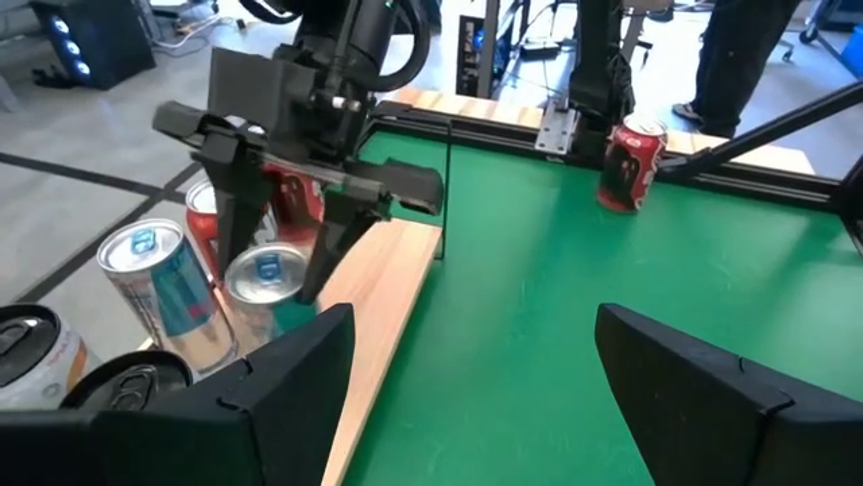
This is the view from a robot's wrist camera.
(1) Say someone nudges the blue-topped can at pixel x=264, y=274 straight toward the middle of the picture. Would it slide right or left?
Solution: right
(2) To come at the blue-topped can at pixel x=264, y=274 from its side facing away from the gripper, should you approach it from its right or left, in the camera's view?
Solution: left
